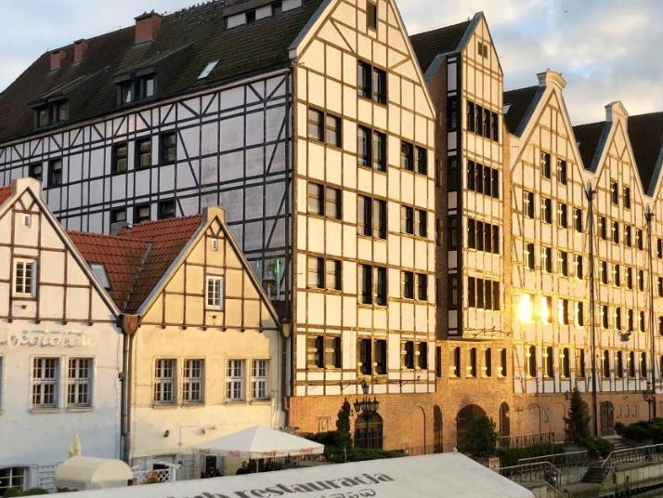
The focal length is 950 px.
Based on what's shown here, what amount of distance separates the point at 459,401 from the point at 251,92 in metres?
16.9

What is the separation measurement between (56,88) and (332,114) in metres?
18.3

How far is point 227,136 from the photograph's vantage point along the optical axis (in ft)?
125

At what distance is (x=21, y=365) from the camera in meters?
27.4

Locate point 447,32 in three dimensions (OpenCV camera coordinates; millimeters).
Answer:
(5787, -10750, 47509)

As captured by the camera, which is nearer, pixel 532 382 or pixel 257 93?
pixel 257 93

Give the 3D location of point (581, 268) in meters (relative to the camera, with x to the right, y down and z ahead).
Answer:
(14.63, 1.15, 54.55)

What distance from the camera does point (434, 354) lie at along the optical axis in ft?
137

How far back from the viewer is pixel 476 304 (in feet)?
145

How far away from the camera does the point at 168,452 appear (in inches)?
1201

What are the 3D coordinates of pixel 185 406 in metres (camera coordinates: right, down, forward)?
(-4.80, 5.19, 31.35)

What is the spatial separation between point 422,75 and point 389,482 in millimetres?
26109

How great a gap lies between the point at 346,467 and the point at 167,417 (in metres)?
9.96

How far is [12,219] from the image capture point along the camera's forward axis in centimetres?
2751

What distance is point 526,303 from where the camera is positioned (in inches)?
1931

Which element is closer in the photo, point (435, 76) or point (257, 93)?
point (257, 93)

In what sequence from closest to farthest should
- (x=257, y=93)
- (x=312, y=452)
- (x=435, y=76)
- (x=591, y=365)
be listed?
(x=312, y=452) → (x=257, y=93) → (x=435, y=76) → (x=591, y=365)

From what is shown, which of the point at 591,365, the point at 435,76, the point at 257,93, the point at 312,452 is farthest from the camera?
the point at 591,365

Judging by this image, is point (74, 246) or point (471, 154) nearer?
point (74, 246)

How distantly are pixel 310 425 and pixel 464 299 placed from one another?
37.6ft

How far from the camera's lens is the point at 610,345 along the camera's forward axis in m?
56.5

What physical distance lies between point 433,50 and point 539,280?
13466 mm

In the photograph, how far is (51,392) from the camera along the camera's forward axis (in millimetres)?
28229
